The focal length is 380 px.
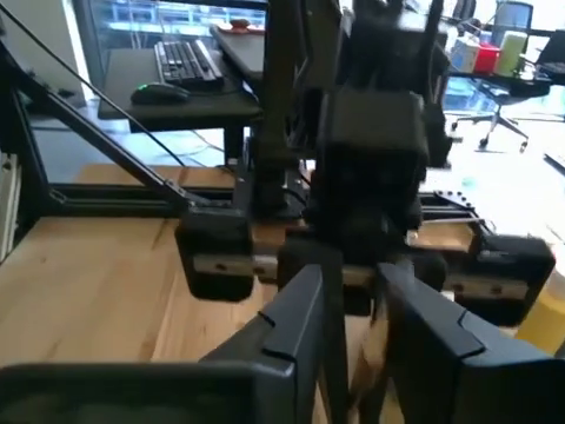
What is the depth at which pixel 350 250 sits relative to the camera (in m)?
0.192

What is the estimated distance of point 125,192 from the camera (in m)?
0.676

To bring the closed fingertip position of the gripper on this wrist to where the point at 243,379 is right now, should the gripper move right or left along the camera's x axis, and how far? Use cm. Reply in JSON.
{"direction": "left", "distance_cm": 2.5}

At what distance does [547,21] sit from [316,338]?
4.093 m

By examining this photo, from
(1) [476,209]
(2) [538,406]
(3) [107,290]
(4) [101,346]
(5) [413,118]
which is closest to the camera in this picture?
(2) [538,406]

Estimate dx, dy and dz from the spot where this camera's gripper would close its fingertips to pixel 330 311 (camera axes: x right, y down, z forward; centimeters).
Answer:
(0.0, 2.4, 5.4)

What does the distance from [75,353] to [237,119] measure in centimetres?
62.4

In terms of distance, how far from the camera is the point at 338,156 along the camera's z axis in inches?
6.71

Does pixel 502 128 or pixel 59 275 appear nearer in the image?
pixel 59 275

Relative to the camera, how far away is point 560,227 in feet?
7.256

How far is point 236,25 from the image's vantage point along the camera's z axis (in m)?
1.300

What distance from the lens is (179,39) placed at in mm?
1330

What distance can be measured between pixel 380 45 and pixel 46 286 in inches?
19.91

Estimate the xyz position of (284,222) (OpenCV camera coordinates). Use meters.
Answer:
(0.005, 0.017, 0.654)

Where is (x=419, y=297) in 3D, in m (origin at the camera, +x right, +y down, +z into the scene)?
(0.029, 0.018, 0.079)

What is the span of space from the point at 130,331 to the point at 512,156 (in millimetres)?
3431

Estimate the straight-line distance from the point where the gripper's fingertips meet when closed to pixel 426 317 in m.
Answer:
0.038

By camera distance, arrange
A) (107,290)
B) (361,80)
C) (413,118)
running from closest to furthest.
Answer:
(413,118) < (361,80) < (107,290)

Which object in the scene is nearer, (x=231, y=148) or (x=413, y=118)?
(x=413, y=118)

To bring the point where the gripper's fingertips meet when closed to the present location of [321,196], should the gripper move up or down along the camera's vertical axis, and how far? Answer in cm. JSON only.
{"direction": "up", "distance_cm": 2.7}

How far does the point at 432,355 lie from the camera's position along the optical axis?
0.220 feet

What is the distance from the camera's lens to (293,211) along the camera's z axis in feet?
2.133

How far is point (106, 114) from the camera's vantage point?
849 mm

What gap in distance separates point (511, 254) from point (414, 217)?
0.159 ft

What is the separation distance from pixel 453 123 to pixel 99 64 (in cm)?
320.3

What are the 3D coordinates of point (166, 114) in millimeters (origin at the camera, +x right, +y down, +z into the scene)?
(-254, -215, 872)

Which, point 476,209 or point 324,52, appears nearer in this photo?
point 324,52
